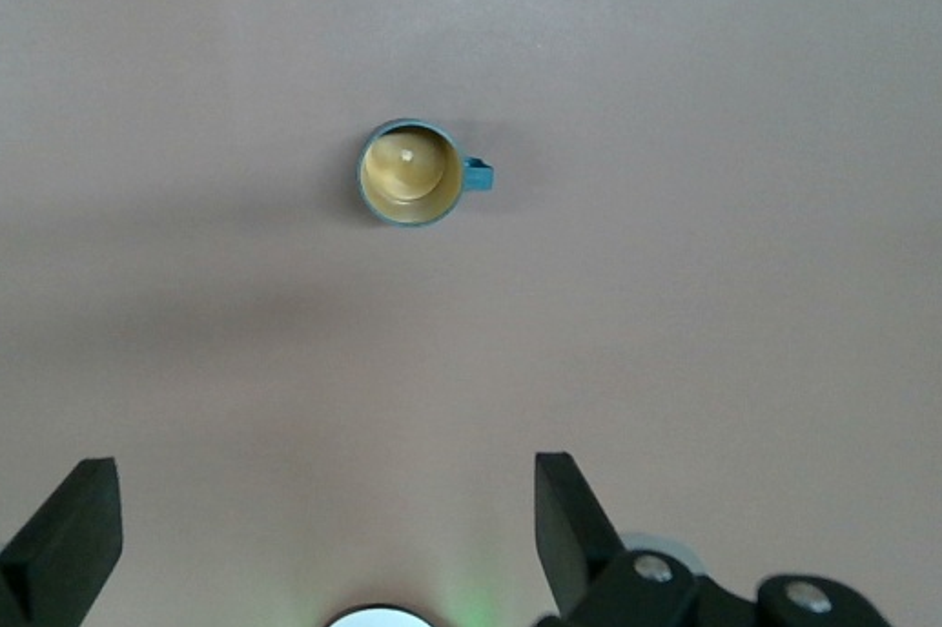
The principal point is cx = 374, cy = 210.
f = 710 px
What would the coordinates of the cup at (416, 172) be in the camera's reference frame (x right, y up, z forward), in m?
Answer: (0.037, 0.034, 0.628)
